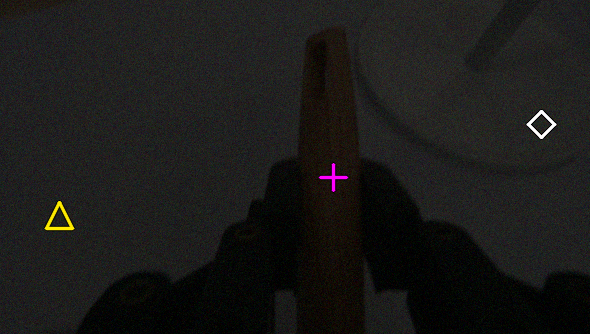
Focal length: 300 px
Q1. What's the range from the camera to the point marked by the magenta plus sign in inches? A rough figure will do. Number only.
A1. 3

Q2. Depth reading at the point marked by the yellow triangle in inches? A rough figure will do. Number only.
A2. 7

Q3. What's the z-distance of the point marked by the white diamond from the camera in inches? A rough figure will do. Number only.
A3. 9

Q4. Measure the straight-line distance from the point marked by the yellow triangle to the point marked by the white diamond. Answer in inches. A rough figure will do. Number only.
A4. 14

